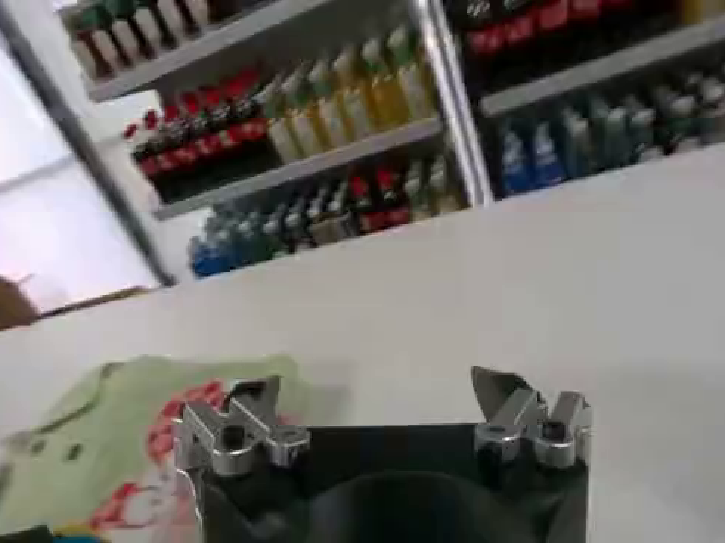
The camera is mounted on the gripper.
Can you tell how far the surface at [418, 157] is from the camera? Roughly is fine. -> Close to 1.43 metres.
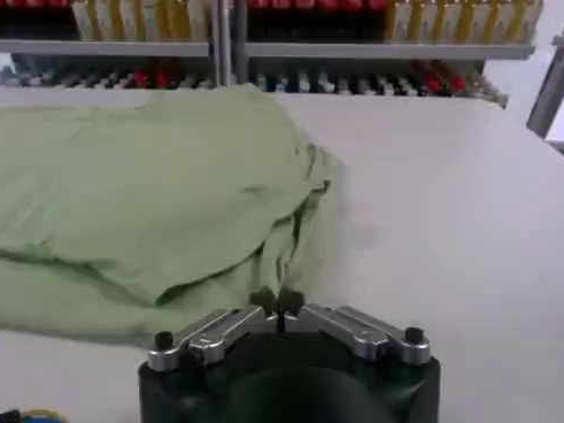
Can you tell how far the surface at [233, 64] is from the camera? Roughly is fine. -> Close to 1.20 metres.
